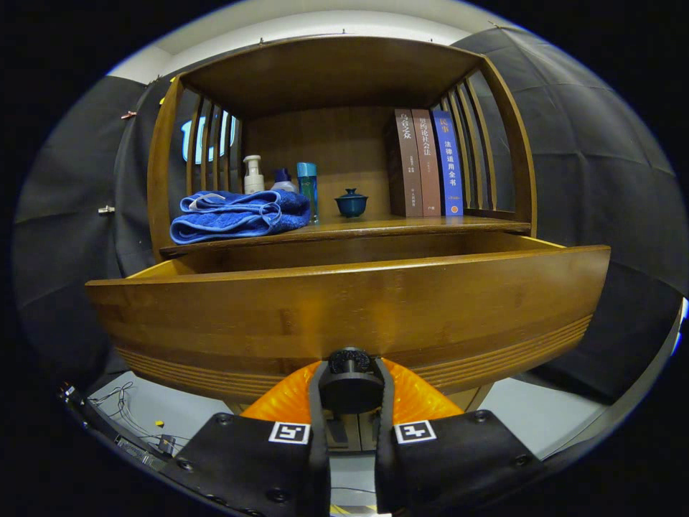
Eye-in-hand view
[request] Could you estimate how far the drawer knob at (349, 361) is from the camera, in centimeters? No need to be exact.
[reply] 12
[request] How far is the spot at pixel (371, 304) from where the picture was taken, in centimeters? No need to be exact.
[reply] 12
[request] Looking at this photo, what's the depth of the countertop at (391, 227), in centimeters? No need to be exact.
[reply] 26
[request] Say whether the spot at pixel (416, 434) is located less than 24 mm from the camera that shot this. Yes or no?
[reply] No
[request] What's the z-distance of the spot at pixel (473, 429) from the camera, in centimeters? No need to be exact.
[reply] 5
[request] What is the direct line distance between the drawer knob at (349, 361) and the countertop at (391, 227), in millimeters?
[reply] 181
